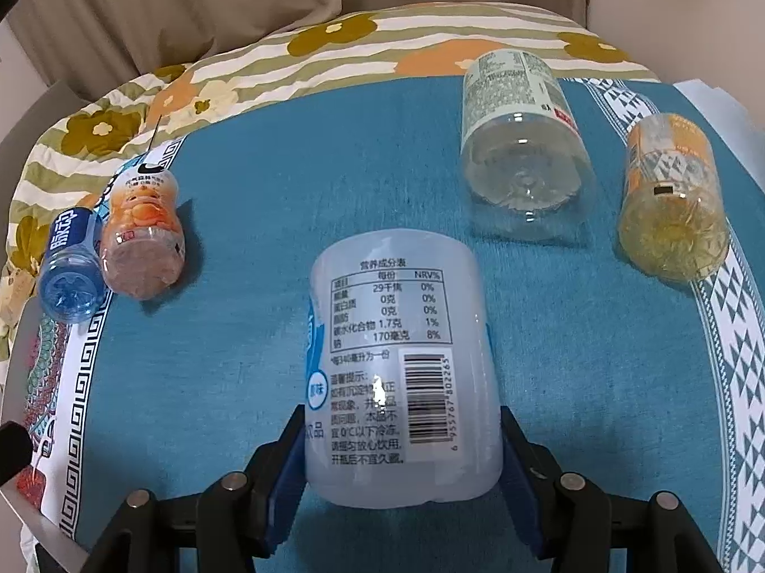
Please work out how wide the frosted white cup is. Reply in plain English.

Maybe 51mm.

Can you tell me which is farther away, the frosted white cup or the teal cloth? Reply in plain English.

the teal cloth

